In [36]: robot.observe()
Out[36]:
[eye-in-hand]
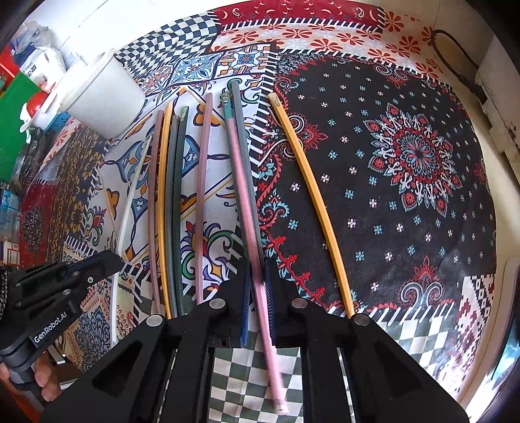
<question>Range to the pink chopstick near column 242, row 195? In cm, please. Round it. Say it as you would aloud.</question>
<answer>Fifteen centimetres.</answer>
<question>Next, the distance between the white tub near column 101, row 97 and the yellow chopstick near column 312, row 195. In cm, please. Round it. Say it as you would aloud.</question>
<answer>Twenty-eight centimetres.</answer>
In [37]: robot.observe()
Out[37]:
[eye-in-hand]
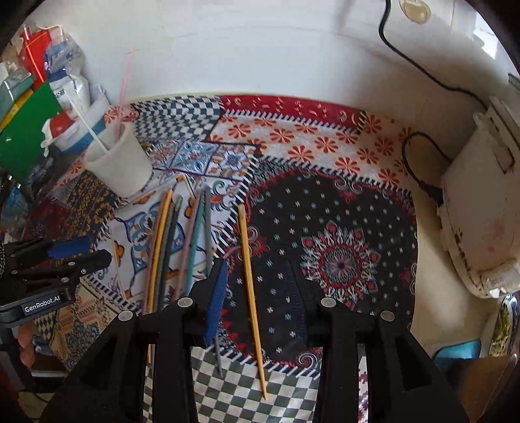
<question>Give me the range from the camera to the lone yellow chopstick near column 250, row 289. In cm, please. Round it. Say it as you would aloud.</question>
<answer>Twenty-one centimetres.</answer>
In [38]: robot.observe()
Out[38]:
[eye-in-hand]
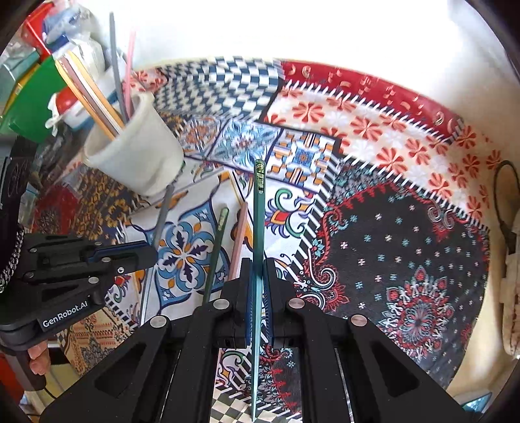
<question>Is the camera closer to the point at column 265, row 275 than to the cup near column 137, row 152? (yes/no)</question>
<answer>Yes.</answer>
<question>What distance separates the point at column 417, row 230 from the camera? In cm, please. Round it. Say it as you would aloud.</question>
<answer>Fifteen centimetres.</answer>
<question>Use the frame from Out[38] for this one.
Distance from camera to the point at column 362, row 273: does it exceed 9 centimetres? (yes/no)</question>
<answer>Yes.</answer>
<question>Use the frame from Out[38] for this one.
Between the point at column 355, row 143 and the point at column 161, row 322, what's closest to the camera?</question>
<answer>The point at column 161, row 322.</answer>
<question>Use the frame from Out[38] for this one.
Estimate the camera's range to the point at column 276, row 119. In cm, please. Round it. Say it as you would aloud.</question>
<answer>Twenty-two centimetres.</answer>
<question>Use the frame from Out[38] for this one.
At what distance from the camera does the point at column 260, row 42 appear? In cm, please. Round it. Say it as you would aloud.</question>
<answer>Twenty centimetres.</answer>
